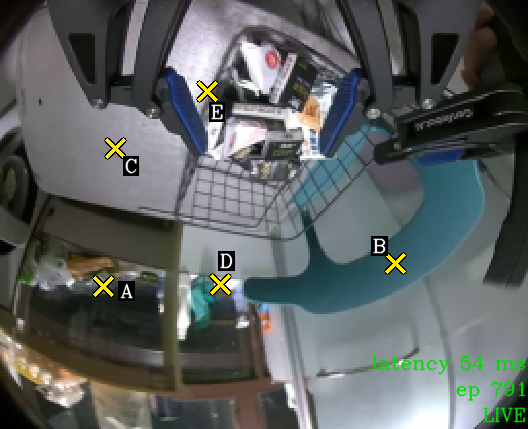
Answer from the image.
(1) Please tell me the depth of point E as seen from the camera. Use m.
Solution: 0.231
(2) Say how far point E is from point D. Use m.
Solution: 0.870
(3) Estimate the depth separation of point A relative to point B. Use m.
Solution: 0.332
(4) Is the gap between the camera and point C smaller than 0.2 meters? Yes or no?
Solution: no
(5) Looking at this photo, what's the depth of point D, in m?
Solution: 0.915
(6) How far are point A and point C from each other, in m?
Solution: 0.761
